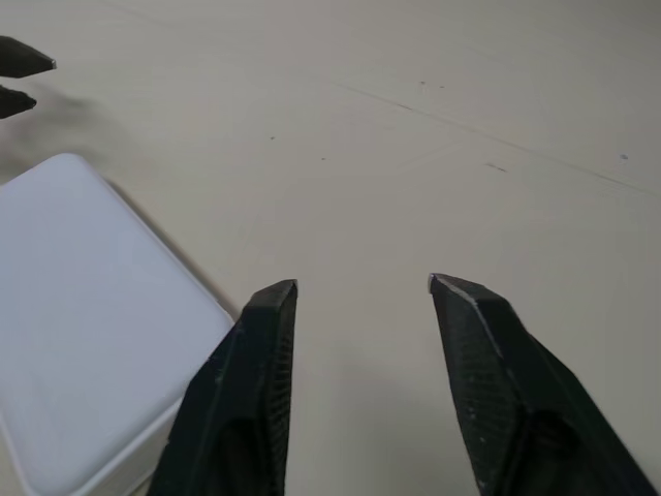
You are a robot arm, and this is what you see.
Compare the depth of point (525,435) and point (92,172). Which is farther?
A: point (92,172) B: point (525,435)
A: point (92,172)
Compare the depth of point (17,69) and point (471,408). Which is farther?
A: point (471,408) B: point (17,69)
B: point (17,69)
Compare the depth of point (516,476) and point (455,298). Which is farther?
A: point (455,298) B: point (516,476)
A: point (455,298)
For this image, determine the depth of point (471,447).
A: 41.0 cm B: 23.1 cm C: 7.4 cm D: 13.1 cm
C: 7.4 cm
Length of the straight line joining point (471,408) and point (516,476) in centimeters?
1.3 cm.
